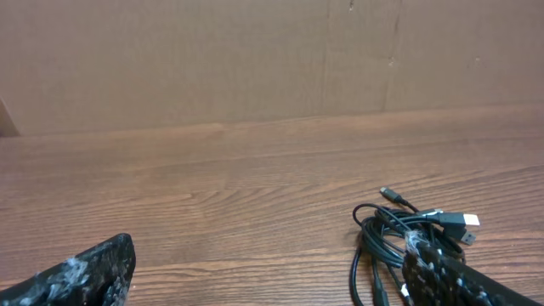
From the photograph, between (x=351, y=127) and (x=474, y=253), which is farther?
(x=351, y=127)

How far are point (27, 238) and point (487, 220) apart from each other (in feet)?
1.840

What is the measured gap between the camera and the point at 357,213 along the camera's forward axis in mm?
351

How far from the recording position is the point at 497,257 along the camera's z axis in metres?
0.286

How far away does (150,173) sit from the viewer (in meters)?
0.450

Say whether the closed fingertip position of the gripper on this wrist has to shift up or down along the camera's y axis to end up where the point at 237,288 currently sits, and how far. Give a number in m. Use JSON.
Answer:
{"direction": "down", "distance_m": 0.098}

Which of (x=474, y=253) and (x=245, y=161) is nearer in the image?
(x=474, y=253)

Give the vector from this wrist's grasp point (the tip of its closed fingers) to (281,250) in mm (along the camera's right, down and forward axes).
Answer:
(11, 73, 210)

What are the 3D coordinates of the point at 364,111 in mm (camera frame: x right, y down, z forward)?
(212, -97, 641)

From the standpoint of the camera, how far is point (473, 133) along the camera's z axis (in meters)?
0.531

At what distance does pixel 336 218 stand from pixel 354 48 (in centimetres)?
38.7

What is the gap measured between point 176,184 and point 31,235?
18.2cm

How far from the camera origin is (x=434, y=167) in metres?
0.433

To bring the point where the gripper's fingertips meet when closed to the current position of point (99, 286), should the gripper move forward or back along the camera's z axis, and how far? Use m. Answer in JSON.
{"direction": "back", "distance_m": 0.018}

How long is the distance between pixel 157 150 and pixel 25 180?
20.7 cm

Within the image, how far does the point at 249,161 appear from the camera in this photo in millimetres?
470

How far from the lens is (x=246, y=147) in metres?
0.516

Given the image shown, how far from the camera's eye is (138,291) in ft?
0.879

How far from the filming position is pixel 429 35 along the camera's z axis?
0.570m

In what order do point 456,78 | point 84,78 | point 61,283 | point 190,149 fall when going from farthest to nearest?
1. point 456,78
2. point 84,78
3. point 190,149
4. point 61,283

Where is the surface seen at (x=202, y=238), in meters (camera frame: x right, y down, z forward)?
(-0.082, 0.100, 0.325)

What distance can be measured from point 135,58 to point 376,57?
0.493m

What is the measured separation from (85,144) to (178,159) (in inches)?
8.67

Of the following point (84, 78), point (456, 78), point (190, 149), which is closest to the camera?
point (190, 149)

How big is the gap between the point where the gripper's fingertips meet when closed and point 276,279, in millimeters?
202

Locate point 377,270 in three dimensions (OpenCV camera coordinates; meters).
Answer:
(0.107, 0.119, 0.279)

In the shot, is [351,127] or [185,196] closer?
[185,196]
